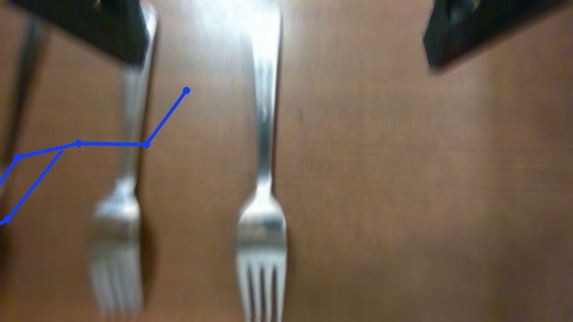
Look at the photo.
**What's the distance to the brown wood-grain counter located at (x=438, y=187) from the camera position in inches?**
6.5 inches

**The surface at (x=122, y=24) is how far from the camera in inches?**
3.2 inches

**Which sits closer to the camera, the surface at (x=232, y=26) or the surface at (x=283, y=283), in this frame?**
The surface at (x=283, y=283)

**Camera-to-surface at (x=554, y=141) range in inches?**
6.5 inches

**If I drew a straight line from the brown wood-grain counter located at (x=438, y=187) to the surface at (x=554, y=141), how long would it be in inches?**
2.9 inches

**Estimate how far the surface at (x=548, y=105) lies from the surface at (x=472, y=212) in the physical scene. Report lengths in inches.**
3.1 inches

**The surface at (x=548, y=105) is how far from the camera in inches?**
6.7 inches

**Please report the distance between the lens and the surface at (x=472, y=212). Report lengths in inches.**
6.4 inches

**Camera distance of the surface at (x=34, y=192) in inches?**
7.0 inches

